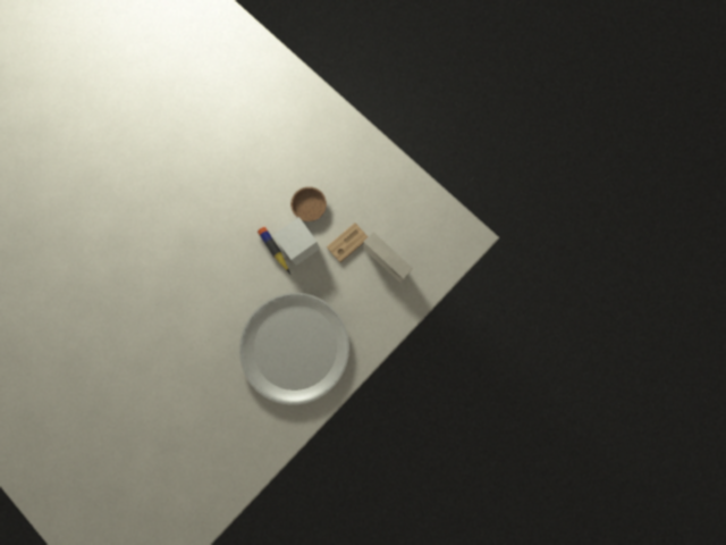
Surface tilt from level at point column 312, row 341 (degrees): 0°
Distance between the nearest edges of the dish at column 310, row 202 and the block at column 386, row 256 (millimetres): 93 mm
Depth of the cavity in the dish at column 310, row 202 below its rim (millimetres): 13 mm
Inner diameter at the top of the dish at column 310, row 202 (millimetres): 58 mm
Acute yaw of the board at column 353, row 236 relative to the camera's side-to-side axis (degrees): 41°
